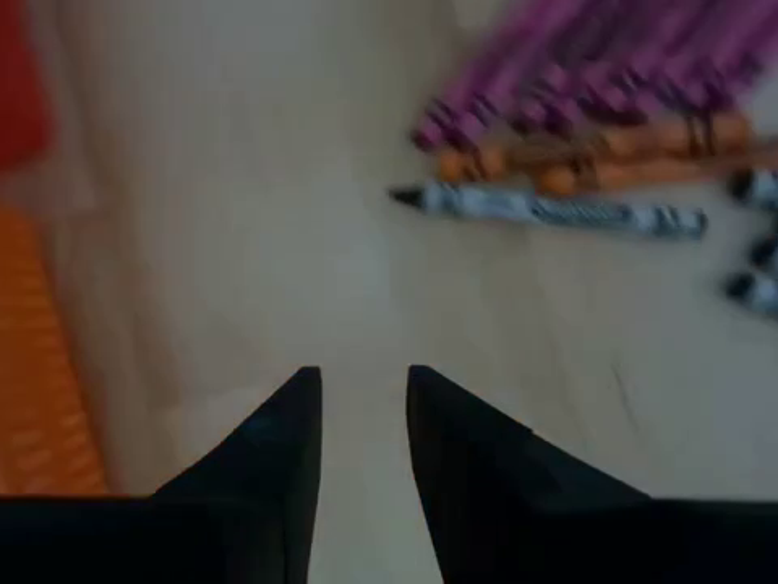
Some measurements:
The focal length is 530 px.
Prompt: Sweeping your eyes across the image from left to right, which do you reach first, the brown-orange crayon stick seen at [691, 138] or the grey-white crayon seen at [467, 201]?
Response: the grey-white crayon

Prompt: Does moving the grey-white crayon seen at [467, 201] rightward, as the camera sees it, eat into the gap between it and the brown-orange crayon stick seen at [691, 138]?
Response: yes

